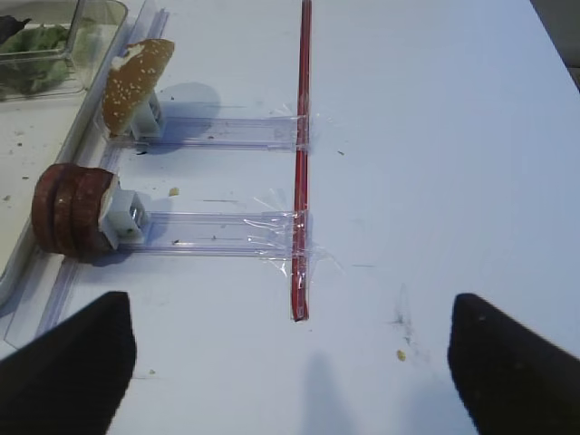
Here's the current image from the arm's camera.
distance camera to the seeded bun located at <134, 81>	32.4 cm
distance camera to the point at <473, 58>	46.4 cm
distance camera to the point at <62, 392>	7.8 cm
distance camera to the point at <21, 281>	31.5 cm
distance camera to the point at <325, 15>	51.2 cm
